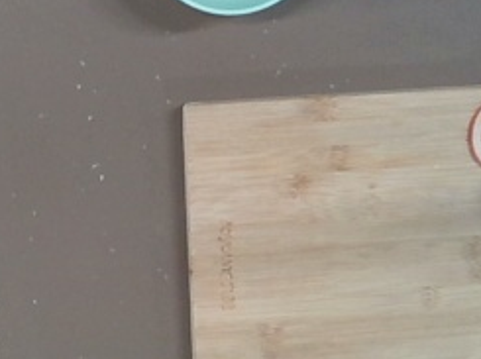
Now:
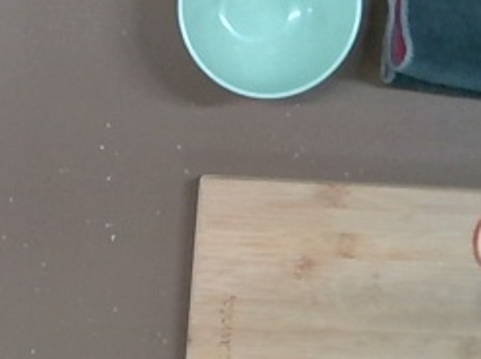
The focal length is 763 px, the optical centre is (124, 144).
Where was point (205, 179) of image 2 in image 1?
[187, 107]
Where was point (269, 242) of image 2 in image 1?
[260, 163]
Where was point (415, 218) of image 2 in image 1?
[406, 122]
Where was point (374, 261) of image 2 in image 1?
[368, 171]
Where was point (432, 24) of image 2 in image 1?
out of view
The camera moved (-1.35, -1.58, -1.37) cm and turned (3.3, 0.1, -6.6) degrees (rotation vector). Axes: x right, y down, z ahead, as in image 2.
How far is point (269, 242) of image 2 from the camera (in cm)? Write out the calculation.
Match in image 1: (260, 163)
Lens distortion: small
Without the rotation = (260, 163) rotated by (-3.3, -0.1, 6.6) degrees = (253, 222)
Shift in y = 222 - 242 = -20 px
Pixels from centre = 222 - 144 = 78 px
Depth = (focal length * move down - pixels from centre * move ahead) / shift = (763 * (-1.58) - 78 * (-1.37)) / (-20) = (-1205.54 - (-106.86)) / (-20) = -1098.68 / (-20) = 54.9 cm
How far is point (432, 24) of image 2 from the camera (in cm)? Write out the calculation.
Match in image 1: out of view, so can't triangulate
Depth by eye ~ 52.2 cm
